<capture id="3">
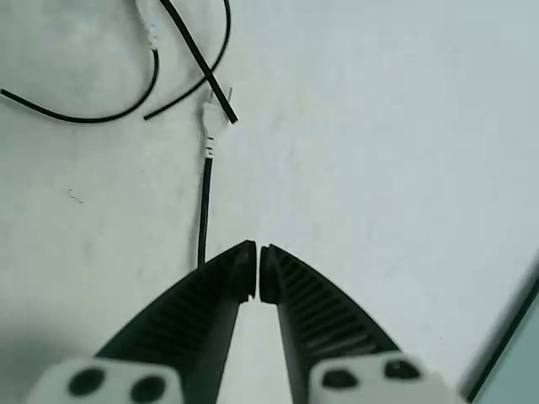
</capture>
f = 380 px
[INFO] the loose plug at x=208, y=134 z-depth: 0.27 m
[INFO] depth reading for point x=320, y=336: 0.09 m
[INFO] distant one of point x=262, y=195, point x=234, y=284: Point x=262, y=195
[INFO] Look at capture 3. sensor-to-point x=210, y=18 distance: 0.28 m
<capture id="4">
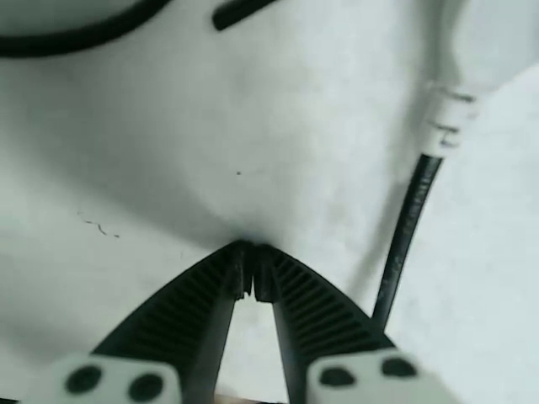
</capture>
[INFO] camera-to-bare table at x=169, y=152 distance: 0.14 m
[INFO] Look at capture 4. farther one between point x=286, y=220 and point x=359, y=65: Point x=286, y=220
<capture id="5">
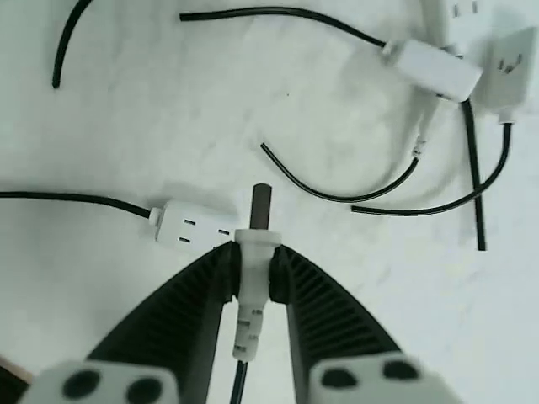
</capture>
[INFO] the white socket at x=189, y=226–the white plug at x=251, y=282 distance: 0.13 m
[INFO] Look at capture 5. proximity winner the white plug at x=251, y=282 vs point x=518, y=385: The white plug at x=251, y=282
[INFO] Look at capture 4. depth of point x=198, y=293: 0.11 m
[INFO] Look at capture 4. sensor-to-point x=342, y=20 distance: 0.11 m
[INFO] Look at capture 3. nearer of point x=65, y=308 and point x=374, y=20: Point x=65, y=308
